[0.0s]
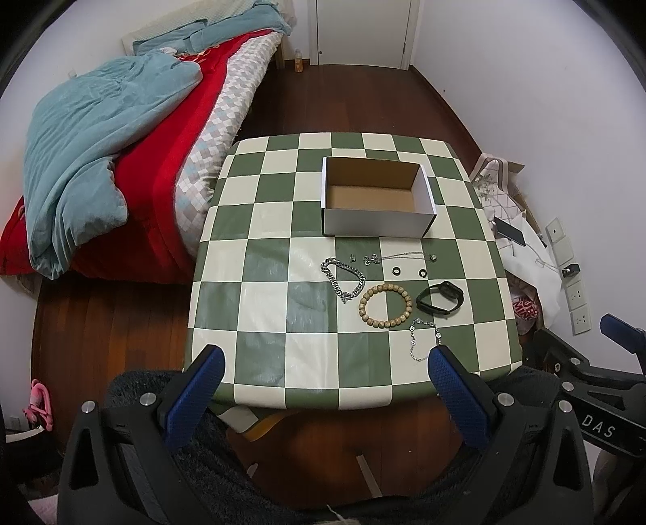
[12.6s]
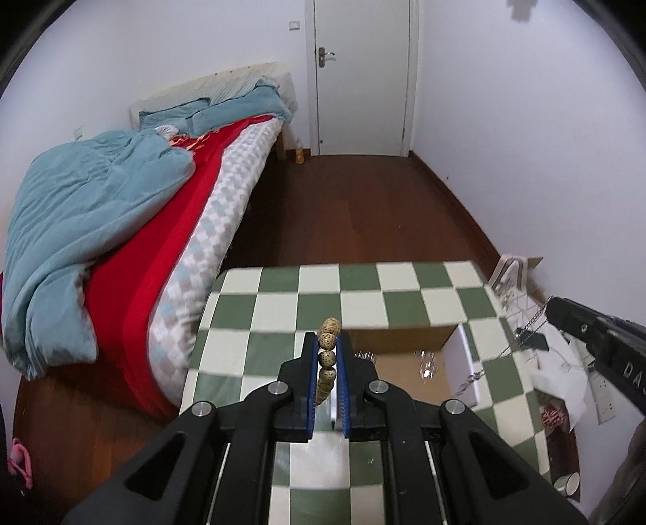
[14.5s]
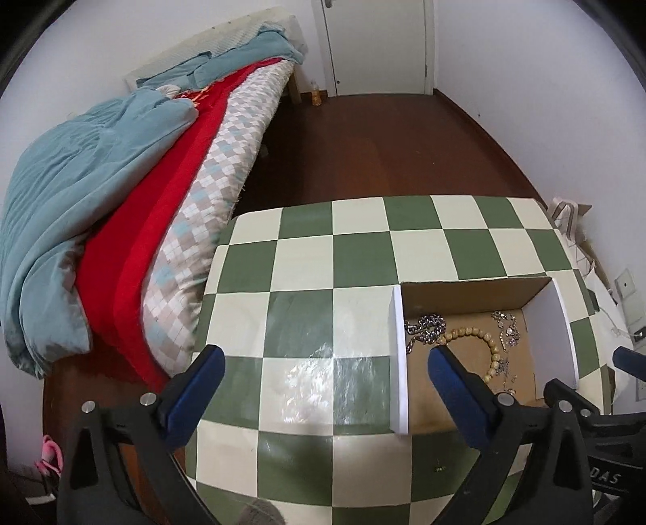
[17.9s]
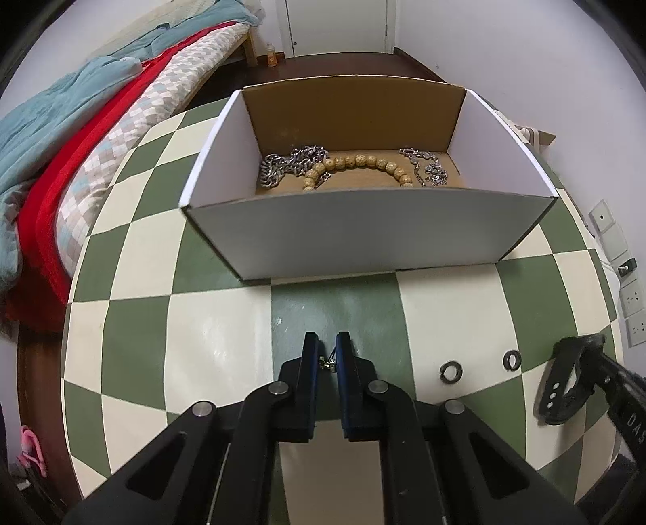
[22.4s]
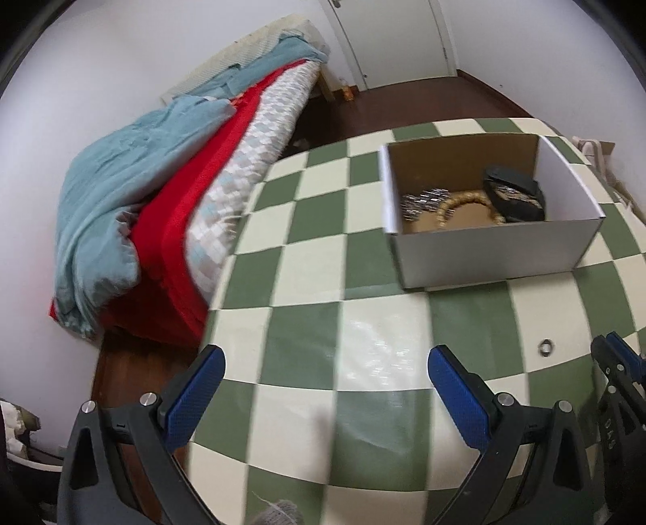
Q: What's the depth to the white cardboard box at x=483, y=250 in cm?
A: 14.4
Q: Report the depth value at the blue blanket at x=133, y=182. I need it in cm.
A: 43.3
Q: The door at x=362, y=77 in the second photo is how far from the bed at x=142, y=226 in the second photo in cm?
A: 197.8
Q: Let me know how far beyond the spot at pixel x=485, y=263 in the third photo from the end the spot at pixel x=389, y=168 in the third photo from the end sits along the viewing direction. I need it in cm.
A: 79.7
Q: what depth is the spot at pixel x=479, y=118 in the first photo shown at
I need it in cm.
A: 98.8
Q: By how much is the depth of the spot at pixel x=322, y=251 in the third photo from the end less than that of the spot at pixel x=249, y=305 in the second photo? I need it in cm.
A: 10.9
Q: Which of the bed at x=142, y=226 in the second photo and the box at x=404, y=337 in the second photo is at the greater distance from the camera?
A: bed
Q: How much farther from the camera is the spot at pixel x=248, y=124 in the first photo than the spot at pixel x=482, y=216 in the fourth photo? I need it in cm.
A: 114.2
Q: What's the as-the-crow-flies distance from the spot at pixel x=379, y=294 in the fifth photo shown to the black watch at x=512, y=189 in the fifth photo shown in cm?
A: 15.4
